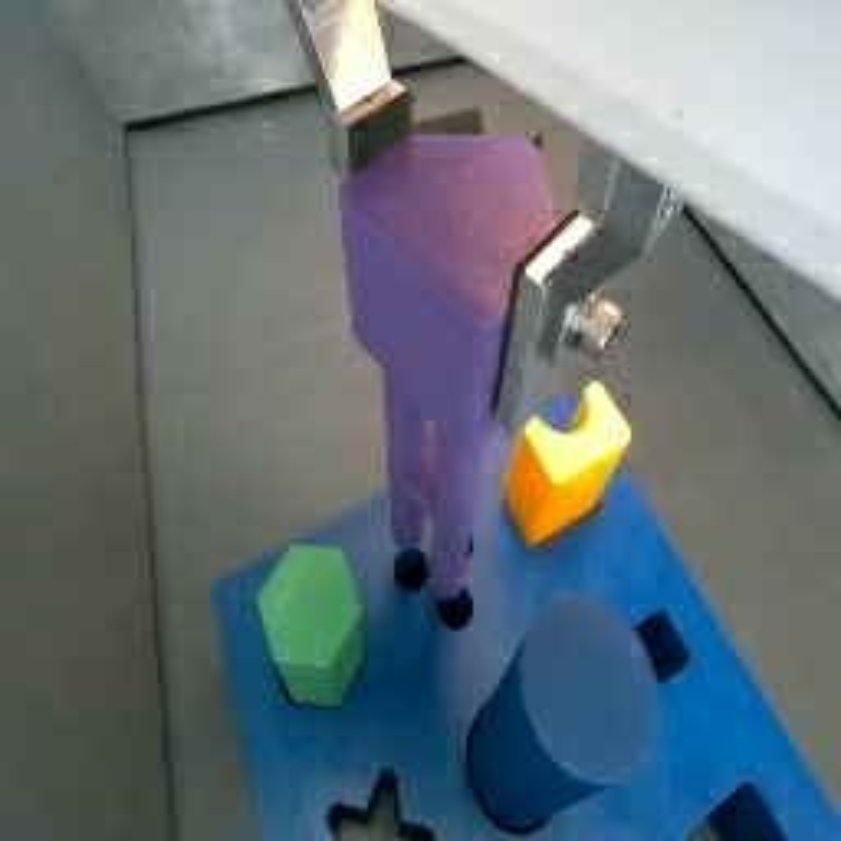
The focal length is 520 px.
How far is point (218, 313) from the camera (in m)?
0.406
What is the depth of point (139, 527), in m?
0.311
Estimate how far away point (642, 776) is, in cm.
23.1
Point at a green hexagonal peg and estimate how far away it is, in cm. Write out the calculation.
Pixel: (313, 619)
Opposite edges: (269, 637), (361, 614)
Size in the image = sqrt((361 - 269)^2 + (637 - 614)^2) = 95 px
Real size: about 3.6 cm
Depth = focal length * real size / size in the image = 520 * 3.6 / 95 = 19.7 cm
